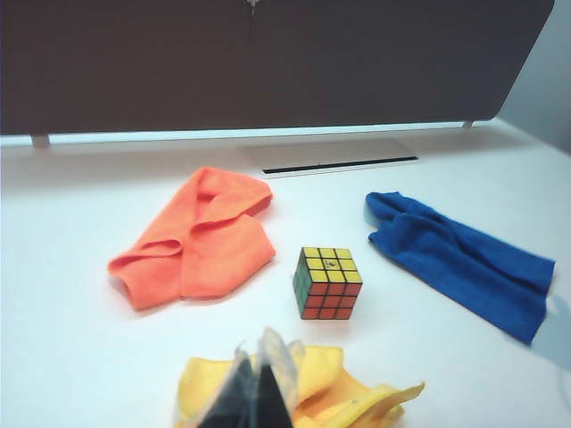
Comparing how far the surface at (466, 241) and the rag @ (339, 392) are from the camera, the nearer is the rag @ (339, 392).
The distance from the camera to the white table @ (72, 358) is 36.2 cm.
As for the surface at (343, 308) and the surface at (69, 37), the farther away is the surface at (69, 37).
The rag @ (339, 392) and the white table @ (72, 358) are 24.1 cm apart.
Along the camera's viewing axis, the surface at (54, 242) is 47.0 cm out.
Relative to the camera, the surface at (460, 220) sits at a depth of 69.3 cm.
